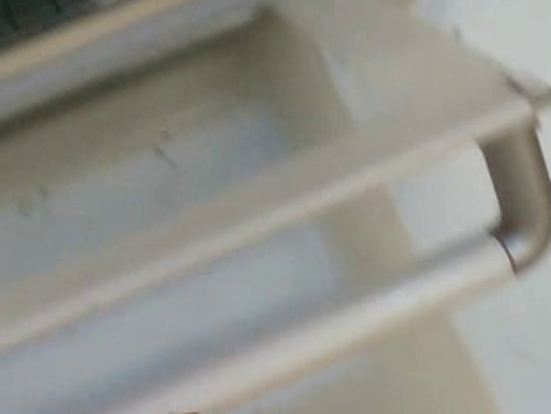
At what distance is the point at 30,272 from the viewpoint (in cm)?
50.7

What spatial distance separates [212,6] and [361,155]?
0.19m

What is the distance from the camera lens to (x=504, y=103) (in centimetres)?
32.4

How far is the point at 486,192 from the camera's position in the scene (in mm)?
495

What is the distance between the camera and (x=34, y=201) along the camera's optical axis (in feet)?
1.74

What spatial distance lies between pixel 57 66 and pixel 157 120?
69 millimetres

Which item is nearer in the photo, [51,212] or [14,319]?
[14,319]

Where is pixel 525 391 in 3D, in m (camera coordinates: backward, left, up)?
(-0.436, -0.102, -0.076)

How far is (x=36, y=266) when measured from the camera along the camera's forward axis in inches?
20.00

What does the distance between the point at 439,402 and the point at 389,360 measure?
0.092 ft

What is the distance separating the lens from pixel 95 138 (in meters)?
0.55

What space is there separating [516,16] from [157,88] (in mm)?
187

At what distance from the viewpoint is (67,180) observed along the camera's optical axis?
0.54 m

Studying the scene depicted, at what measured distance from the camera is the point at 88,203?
0.53 metres

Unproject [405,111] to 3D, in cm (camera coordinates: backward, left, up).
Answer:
(-34.8, -4.2, 3.1)

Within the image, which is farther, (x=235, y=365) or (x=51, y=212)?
(x=51, y=212)

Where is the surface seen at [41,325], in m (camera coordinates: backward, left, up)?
(-0.315, 0.070, -0.035)

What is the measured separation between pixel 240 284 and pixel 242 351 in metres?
0.14

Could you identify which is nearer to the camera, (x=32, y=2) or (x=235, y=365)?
(x=235, y=365)

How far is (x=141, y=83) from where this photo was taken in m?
0.56

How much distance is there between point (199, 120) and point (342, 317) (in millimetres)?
221
